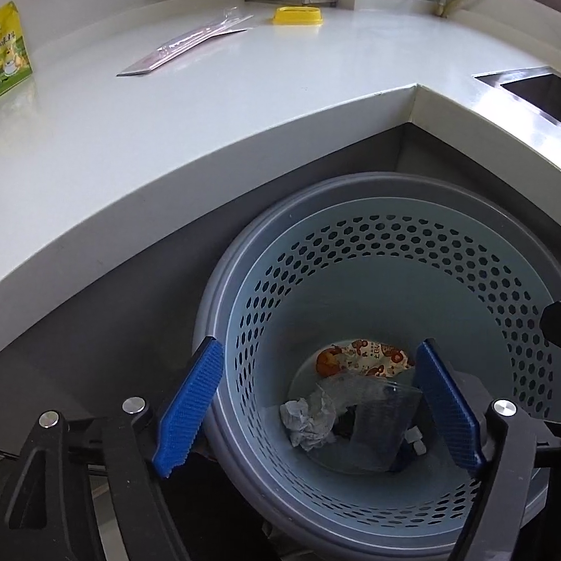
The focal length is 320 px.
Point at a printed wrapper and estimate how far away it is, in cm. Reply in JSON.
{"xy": [362, 359], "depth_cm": 38.1}
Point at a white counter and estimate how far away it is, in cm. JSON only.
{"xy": [164, 129], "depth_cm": 15.6}
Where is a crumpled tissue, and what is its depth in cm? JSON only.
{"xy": [307, 424], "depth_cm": 31.0}
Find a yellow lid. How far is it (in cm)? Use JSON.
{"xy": [297, 15], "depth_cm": 33.3}
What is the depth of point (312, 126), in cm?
17.8
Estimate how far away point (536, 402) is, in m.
0.191
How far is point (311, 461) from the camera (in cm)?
30.7
